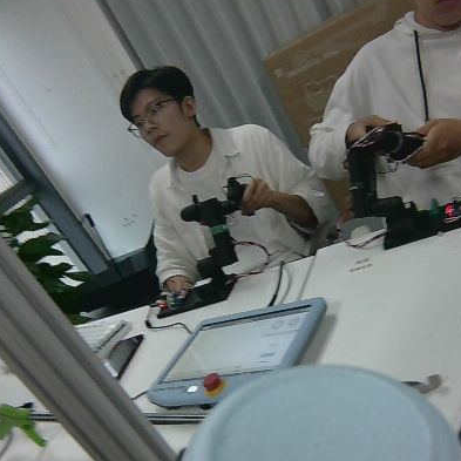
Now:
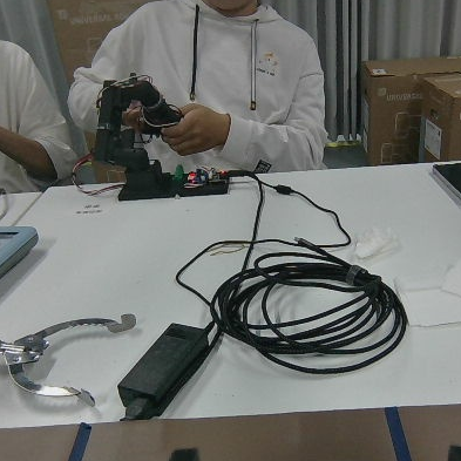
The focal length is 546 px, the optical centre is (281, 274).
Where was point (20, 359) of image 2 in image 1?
hidden
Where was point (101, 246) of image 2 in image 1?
[383, 302]
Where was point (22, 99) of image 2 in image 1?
[275, 170]
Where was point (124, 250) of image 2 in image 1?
[406, 302]
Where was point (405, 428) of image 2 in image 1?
out of view
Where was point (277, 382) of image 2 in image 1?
out of view
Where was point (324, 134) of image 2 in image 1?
out of view
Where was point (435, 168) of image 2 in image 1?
out of view
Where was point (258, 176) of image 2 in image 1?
out of view
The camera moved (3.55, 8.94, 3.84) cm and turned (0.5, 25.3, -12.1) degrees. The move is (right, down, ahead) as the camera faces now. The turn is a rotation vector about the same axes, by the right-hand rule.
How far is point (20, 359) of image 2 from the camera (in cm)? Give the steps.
Match in image 1: hidden, so can't triangulate
Depth by eye ≈ 59.9 cm
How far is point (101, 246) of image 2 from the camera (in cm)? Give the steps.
Match in image 1: (383, 302)
Lens distortion: small
Without the rotation = (383, 302) rotated by (-0.5, -25.3, 12.1) degrees = (130, 302)
Disparity in y = 302 - 246 = 56 px
Pixels from centre = 302 - 274 = 28 px
Depth = (focal length × move down - pixels from centre × move ahead) / disparity = (546 × 8.94 - 28 × 3.84) / 56 = (4881.24 - 107.52) / 56 = 4773.72 / 56 = 85.2 cm
